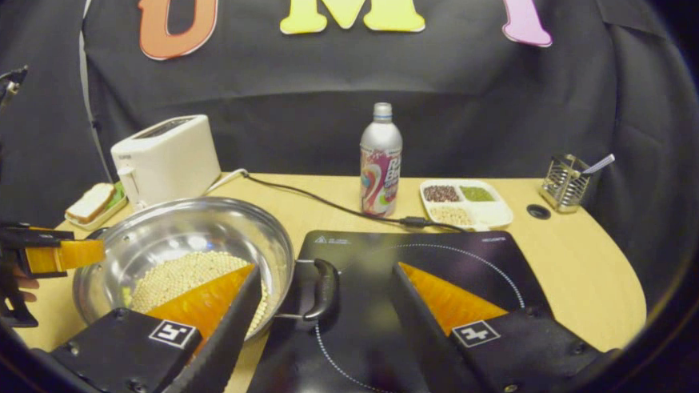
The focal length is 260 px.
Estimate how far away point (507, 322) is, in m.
0.060
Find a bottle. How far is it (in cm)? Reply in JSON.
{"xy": [382, 138], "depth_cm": 36.3}
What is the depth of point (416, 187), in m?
0.488
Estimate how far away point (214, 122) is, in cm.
63.8
